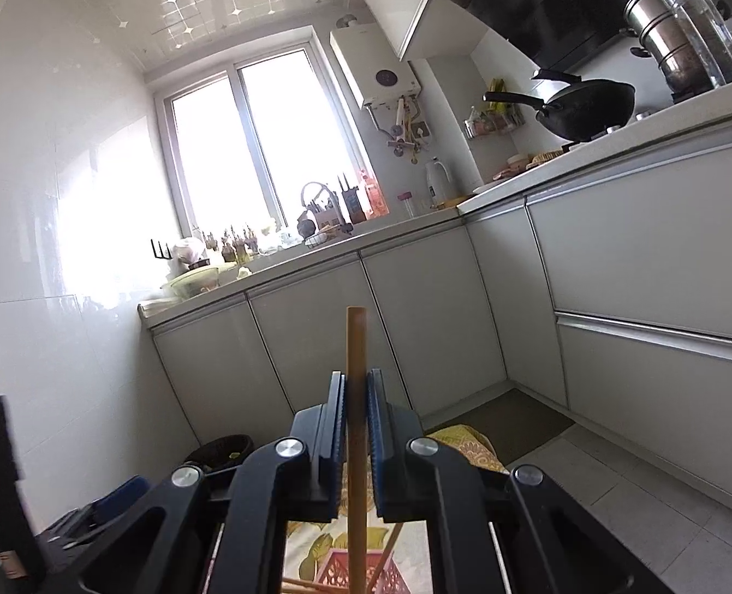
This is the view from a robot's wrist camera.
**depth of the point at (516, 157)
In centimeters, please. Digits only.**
135.3

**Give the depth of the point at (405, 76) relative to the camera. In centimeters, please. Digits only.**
148.4

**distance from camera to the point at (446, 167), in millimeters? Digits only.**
1596

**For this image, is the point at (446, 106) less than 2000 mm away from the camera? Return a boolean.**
true

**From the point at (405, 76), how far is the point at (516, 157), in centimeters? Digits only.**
71.9

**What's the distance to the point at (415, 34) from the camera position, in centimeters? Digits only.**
112.2

